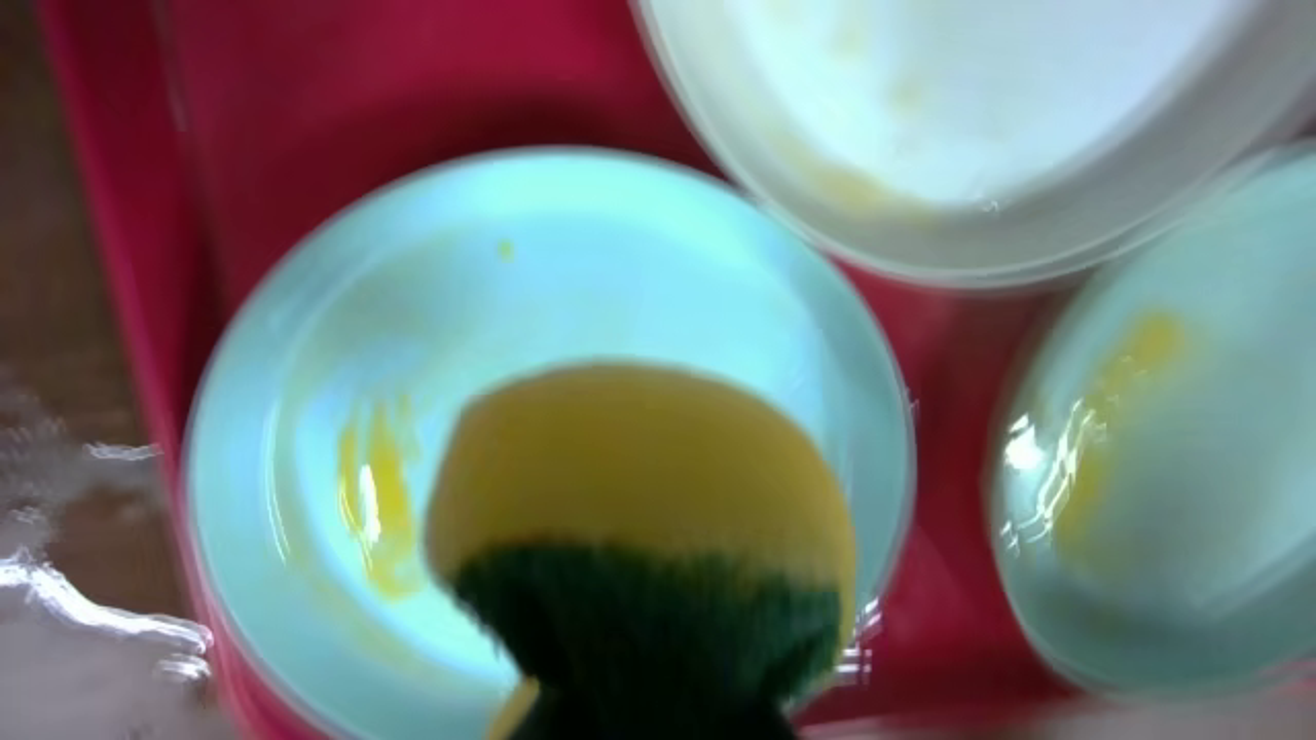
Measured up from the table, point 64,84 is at 0.0 inches.
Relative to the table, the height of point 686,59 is 0.6 inches.
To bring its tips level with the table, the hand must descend 3.7 inches.
